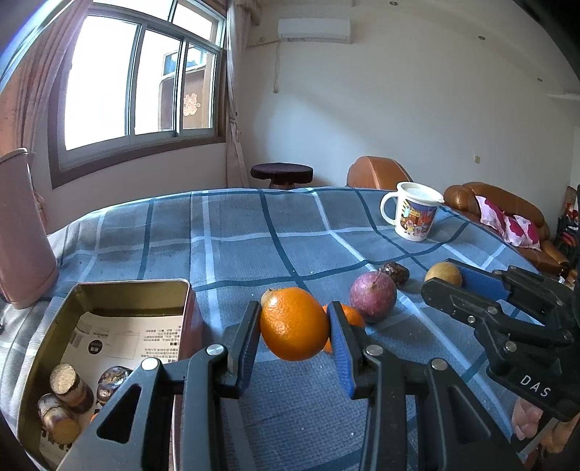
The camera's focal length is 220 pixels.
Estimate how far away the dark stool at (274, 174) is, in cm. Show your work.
Real size ≈ 60.1 cm
Opposite edges: (250, 173), (312, 178)
Size in pixels = √((312 − 250)² + (178 − 173)²) = 62 px
Distance = focal length × real size / size in pixels = 220 × 60.1 / 62 = 213.3 cm
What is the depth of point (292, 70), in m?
1.891
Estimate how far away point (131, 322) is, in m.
0.178
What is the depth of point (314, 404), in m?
0.134
